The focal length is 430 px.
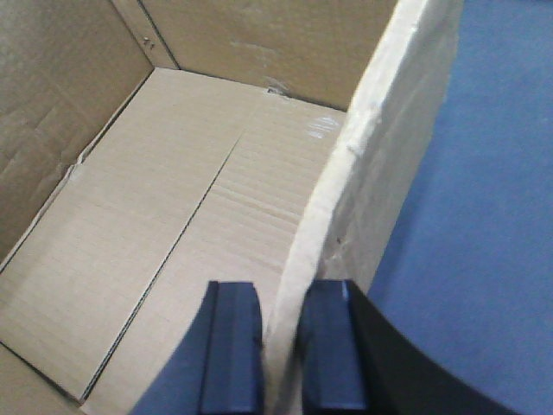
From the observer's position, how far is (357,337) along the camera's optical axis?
8.5 centimetres

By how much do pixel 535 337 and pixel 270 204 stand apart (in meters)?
0.301

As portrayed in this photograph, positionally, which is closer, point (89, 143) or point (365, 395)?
point (365, 395)

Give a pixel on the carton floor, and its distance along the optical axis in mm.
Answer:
(174,217), 344 mm

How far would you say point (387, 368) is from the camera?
7.2 centimetres

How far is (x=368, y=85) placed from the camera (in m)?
0.109

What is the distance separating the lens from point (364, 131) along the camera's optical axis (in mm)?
104

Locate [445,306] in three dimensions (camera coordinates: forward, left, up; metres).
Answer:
(0.452, -0.178, -0.118)

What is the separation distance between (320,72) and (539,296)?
322 mm

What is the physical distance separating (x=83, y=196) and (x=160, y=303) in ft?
0.425

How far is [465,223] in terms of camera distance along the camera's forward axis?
49.5cm

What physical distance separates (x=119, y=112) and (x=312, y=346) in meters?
0.382

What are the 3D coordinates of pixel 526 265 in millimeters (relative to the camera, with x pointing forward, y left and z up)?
(457, -265, -76)

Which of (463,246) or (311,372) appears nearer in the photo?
(311,372)

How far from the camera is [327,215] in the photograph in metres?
0.102

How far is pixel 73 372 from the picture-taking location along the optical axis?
29.7 centimetres

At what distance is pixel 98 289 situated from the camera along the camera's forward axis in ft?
1.076

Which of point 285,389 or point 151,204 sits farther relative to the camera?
point 151,204
